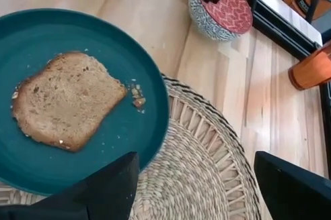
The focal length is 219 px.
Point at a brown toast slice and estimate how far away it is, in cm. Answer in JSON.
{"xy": [66, 97], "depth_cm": 22.4}
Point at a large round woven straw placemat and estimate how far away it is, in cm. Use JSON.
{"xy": [200, 181], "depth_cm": 29.4}
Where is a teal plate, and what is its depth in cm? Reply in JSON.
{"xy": [5, 60], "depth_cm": 20.5}
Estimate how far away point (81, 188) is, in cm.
6.5
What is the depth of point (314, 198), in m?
0.07
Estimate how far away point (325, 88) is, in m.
0.54
